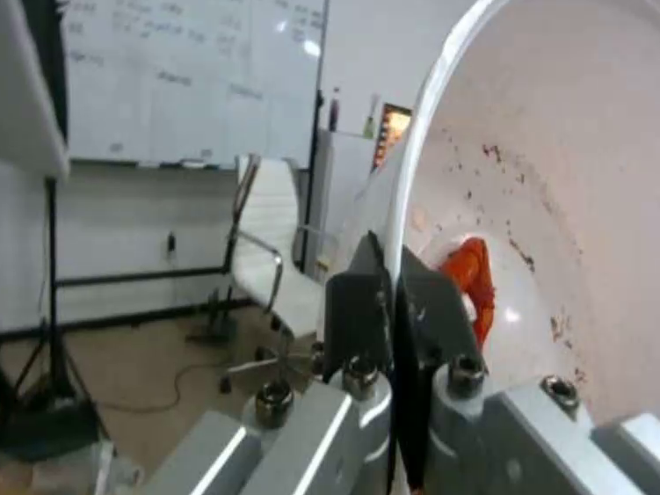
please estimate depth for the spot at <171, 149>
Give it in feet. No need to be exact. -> 8
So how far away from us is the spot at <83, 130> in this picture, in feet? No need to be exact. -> 7
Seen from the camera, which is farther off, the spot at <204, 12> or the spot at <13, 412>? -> spot at <204, 12>
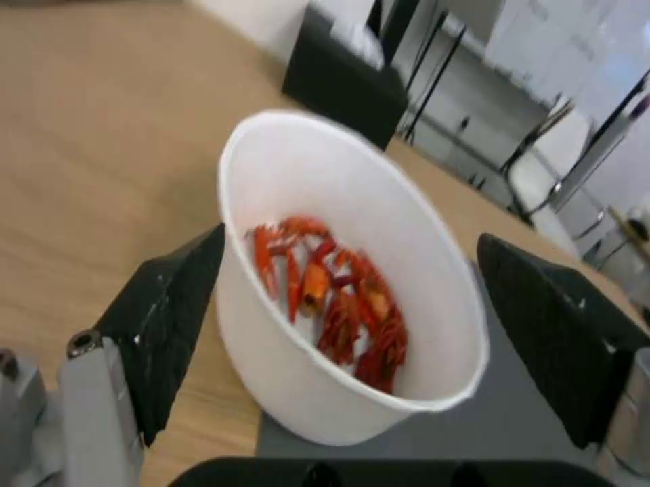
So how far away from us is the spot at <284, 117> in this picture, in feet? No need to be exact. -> 1
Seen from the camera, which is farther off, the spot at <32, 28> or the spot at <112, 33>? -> spot at <112, 33>
